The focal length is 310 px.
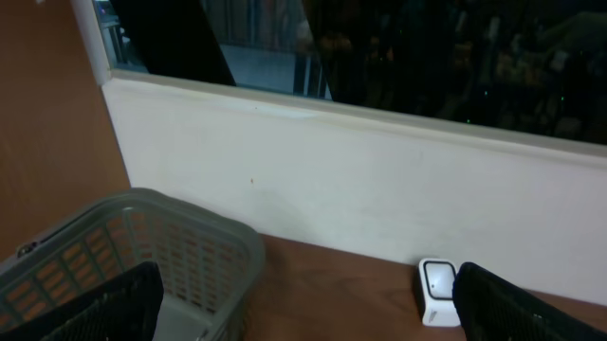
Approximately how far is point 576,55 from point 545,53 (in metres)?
0.047

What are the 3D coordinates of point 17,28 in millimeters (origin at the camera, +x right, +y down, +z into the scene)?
(-490, -241, 520)

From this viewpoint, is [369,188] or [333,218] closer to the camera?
[369,188]

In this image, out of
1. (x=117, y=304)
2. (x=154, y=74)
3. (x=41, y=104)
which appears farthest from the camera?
(x=154, y=74)

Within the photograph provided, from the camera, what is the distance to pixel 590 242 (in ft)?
2.141

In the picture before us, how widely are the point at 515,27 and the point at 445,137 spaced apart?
21.7cm

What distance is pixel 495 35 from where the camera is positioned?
0.539m

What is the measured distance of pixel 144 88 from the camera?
2.211 feet

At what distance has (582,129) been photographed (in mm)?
587

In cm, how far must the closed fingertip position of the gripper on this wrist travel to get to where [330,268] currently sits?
70.1

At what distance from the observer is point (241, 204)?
0.799 m

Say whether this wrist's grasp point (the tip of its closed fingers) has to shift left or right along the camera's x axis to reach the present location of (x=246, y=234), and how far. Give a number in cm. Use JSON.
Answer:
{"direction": "left", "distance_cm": 8.9}

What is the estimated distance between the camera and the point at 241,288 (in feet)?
1.268

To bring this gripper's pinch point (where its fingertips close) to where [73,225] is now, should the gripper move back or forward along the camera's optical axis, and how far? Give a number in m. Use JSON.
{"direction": "forward", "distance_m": 0.351}

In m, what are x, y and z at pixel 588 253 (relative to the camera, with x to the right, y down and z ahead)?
(0.618, 0.181, 0.667)

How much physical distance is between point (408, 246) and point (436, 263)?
8.7 cm

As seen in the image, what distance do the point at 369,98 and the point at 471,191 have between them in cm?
29.2

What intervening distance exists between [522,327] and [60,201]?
80.5 centimetres

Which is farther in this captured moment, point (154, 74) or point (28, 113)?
point (154, 74)

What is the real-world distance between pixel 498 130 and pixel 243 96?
52.2 centimetres

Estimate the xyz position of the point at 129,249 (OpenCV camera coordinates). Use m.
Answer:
(-0.315, 0.141, 0.547)

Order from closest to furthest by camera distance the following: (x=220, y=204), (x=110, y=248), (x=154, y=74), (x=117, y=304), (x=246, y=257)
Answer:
(x=117, y=304)
(x=246, y=257)
(x=110, y=248)
(x=154, y=74)
(x=220, y=204)

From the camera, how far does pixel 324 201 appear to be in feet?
2.417

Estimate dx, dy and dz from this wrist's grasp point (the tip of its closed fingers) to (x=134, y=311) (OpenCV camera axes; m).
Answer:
(-0.047, 0.005, -0.010)

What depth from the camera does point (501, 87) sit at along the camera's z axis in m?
0.579

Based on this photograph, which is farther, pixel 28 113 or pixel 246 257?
pixel 28 113

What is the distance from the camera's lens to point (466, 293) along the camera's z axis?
0.089 metres
